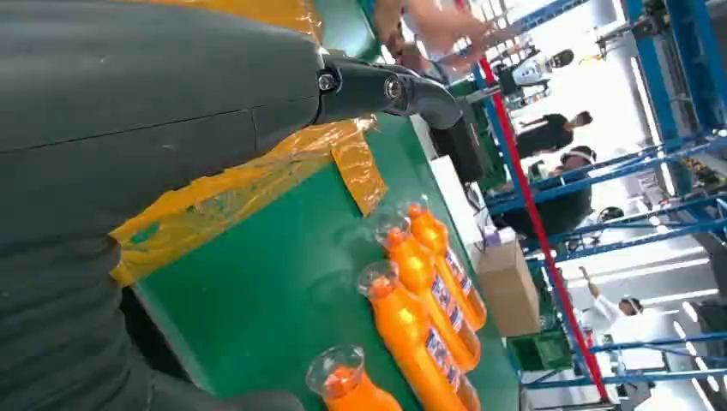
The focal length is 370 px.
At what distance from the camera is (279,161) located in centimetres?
45.3

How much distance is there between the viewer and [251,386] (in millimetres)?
310

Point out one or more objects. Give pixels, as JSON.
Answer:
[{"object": "crinkled yellow sheet", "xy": [231, 189]}]

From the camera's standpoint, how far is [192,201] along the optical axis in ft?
1.04
